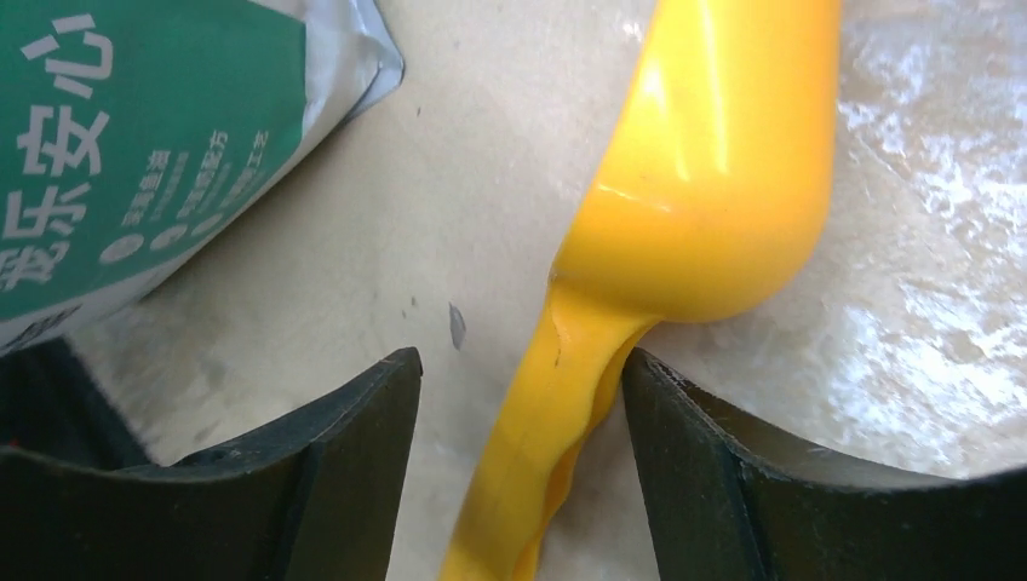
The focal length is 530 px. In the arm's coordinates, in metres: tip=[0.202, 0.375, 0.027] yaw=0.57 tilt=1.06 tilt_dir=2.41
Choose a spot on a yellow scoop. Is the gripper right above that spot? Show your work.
Yellow scoop: pixel (696, 226)
Spot straight below the gripper: (541, 391)
Error right in the picture ~ 0.055 m
Error up in the picture ~ 0.029 m
Picture right, in the arm's axes = (cos(yaw), sin(yaw)) = (cos(0.57), sin(0.57)) = (0.842, 0.540)
Picture up, in the arm's axes = (-sin(yaw), cos(yaw)) = (-0.540, 0.842)
Move = error right * picture right + error up * picture up = 0.055 * (0.842, 0.540) + 0.029 * (-0.540, 0.842) = (0.031, 0.054) m
Goal = tip + move = (0.202, 0.375) + (0.031, 0.054) = (0.233, 0.429) m
Length of the move = sqrt(0.031**2 + 0.054**2) = 0.062 m
Lined up (within 0.02 m)? 0.062 >= 0.02, so no
